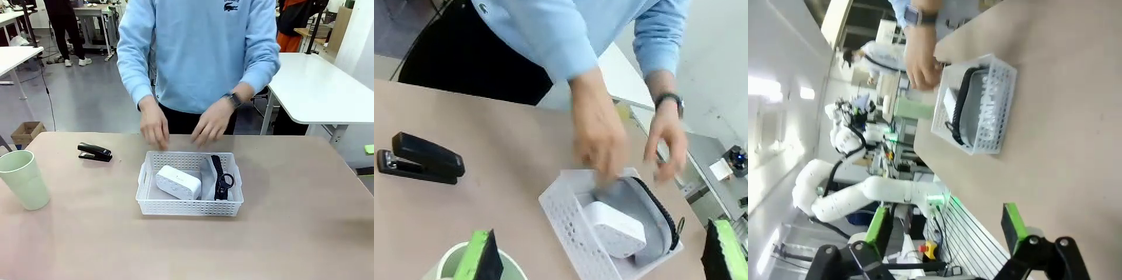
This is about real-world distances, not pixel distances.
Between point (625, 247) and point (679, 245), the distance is 144 mm.
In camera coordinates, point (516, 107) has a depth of 792 mm.
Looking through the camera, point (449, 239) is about 468 mm away.
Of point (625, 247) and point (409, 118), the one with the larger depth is point (625, 247).
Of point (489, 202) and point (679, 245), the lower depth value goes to point (489, 202).
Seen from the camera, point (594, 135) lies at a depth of 547 mm.
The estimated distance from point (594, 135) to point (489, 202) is 187 mm.
